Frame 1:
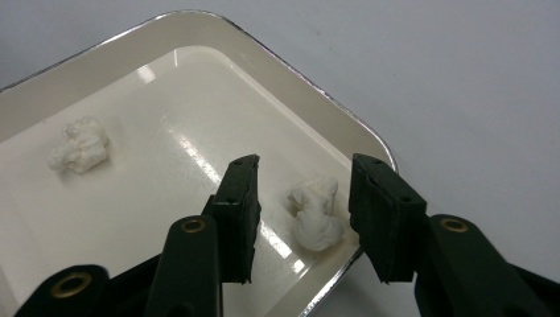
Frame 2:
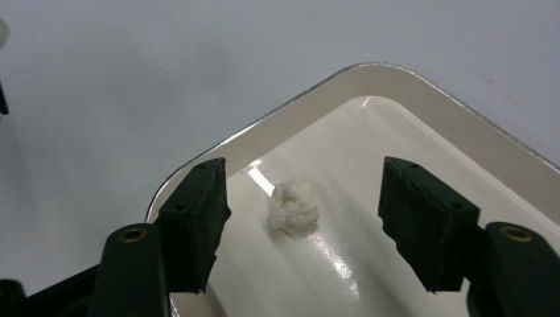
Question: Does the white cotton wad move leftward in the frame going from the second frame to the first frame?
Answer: yes

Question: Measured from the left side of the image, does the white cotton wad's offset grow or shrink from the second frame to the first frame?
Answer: shrink

